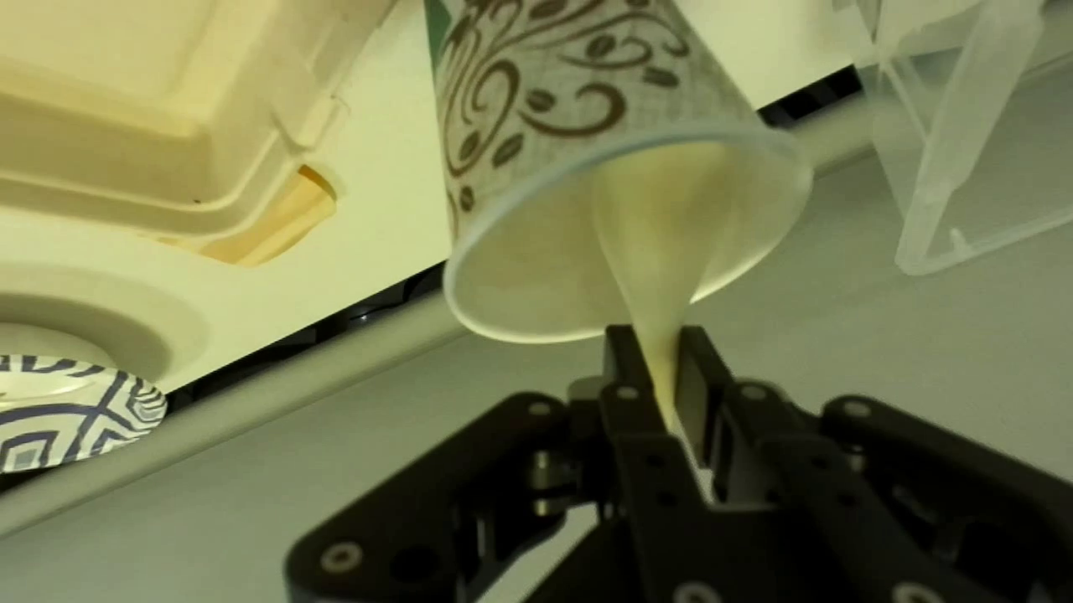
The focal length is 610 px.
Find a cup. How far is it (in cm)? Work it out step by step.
Pixel: (593, 107)
Edges: (445, 174), (797, 150)
Apparent size = √((797 − 445)² + (174 − 150)²) = 353 px
Physical size ≈ 7.7 cm
Depth = focal length × physical size ÷ apparent size = 610 × 7.7 ÷ 353 = 13.3 cm
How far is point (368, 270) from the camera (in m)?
0.343
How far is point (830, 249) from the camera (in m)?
0.352
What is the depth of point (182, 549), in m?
0.477
